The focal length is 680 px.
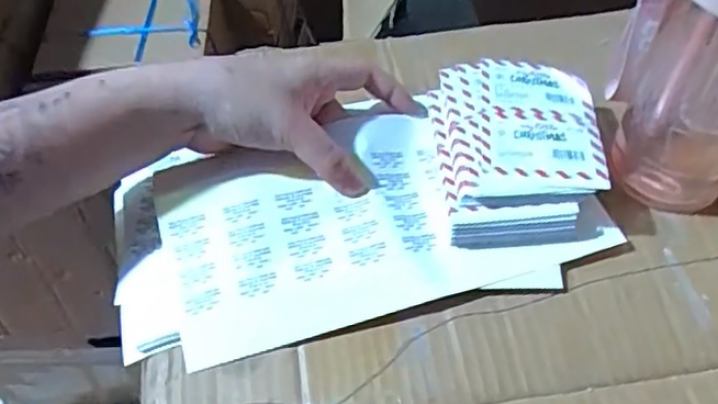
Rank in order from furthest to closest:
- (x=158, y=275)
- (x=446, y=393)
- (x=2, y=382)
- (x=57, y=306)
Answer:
(x=2, y=382)
(x=57, y=306)
(x=158, y=275)
(x=446, y=393)

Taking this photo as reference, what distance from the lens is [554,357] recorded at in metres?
0.378

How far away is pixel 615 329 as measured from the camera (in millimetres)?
385

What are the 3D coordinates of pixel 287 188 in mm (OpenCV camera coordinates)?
(-44, -8, 419)

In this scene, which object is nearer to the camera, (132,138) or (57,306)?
(132,138)

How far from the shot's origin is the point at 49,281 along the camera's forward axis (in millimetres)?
729

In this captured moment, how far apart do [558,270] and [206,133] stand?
22.1 cm

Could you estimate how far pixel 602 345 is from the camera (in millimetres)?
379

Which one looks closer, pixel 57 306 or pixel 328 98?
pixel 328 98

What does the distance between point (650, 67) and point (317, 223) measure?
21.8 cm

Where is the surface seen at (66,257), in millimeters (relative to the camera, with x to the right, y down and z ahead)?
(-302, 57, 701)

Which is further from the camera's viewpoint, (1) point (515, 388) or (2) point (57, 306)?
(2) point (57, 306)

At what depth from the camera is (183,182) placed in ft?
1.397

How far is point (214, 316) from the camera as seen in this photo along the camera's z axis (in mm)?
389

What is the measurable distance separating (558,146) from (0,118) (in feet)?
1.031

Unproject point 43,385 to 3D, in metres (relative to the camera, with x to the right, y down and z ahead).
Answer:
(-0.496, 0.289, 1.068)

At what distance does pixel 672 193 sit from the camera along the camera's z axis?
1.386 feet

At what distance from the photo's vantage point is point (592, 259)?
15.79 inches

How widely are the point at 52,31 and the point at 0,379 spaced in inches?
22.09

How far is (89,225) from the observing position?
66.6cm

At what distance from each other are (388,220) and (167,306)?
0.139 metres

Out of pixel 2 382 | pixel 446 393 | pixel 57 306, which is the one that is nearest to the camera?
pixel 446 393

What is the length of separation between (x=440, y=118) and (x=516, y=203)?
0.270 feet
